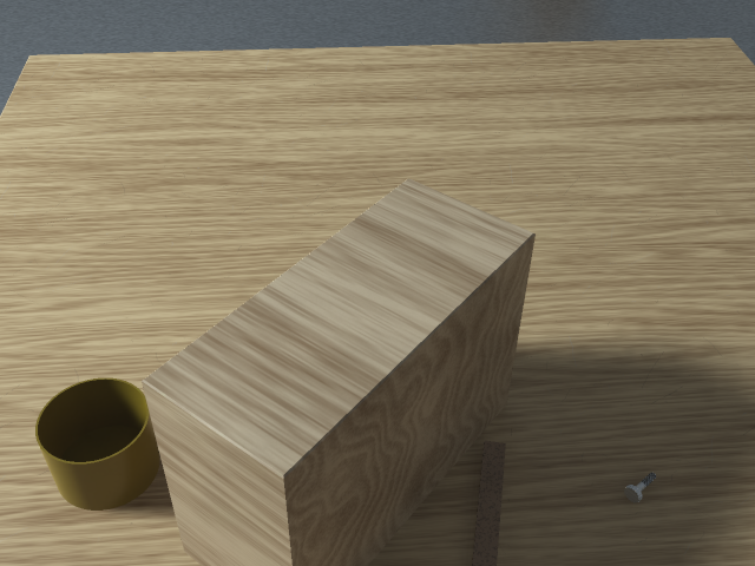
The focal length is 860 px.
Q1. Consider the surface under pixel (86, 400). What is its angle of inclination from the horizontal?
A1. 89 degrees

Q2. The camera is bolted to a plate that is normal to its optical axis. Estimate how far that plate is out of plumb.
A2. 41 degrees

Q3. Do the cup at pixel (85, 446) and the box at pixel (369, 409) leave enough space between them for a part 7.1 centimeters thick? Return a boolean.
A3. false

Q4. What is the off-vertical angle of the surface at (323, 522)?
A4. 0 degrees

